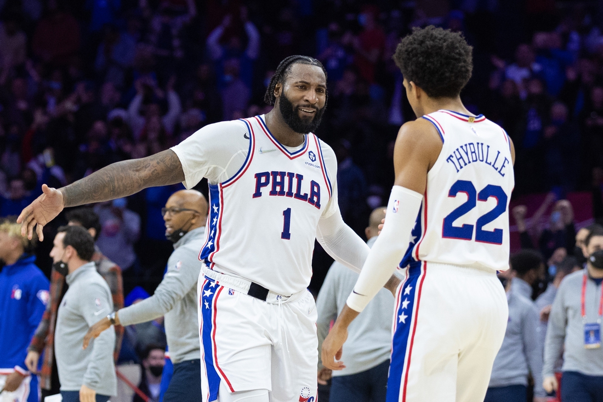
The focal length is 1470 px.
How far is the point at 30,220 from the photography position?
660 centimetres

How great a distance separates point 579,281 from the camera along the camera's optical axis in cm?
1477

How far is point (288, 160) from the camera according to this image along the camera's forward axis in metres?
7.94

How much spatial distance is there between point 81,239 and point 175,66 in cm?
1608

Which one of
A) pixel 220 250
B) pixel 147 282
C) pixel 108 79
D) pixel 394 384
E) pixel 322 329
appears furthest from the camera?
pixel 108 79

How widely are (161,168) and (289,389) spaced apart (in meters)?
1.32

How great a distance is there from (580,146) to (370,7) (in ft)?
23.2

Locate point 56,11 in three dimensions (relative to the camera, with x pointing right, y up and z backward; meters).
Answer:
(-5.08, 3.91, -30.34)

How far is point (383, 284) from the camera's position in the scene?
21.5 feet

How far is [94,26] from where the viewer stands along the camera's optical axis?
101 feet

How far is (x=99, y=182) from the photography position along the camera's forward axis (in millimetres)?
6973

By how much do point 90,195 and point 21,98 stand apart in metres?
21.6

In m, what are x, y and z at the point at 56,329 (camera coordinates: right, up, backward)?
(-2.16, -1.13, -12.88)

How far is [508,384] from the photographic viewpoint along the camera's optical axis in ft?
45.6

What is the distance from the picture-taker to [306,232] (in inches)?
311

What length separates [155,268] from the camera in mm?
21125

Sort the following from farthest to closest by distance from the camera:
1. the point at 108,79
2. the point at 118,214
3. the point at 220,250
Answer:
the point at 108,79
the point at 118,214
the point at 220,250

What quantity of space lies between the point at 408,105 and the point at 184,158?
62.4 feet

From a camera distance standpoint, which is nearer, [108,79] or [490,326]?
[490,326]

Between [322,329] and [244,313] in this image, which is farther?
[322,329]

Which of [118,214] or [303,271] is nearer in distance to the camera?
[303,271]

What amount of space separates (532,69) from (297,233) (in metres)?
19.4

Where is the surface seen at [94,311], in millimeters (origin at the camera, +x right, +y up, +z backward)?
(-1762, -943, -12484)
